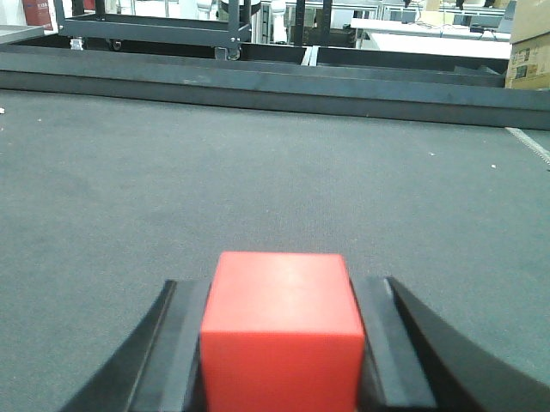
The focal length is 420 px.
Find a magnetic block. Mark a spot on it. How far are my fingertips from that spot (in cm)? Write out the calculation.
Where the fingertips would meet: pixel (275, 296), depth ~ 12.0 cm
Magnetic block: pixel (283, 330), depth ~ 8.6 cm
Forward = object depth - fingertip depth = 8.6 - 12.0 = -3.4 cm
Right of the fingertips ~ 0.1 cm
Down from the fingertips ~ -0.2 cm
Total distance = sqrt(forward**2 + right**2 + down**2) = sqrt((-3.4)**2 + 0.1**2 + (-0.2)**2) = 3.4 cm
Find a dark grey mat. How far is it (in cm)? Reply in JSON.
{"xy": [259, 164], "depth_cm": 67.8}
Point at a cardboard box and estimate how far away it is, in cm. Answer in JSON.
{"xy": [528, 56], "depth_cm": 92.2}
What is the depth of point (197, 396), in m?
0.098
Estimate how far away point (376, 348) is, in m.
0.103
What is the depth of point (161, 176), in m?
0.623
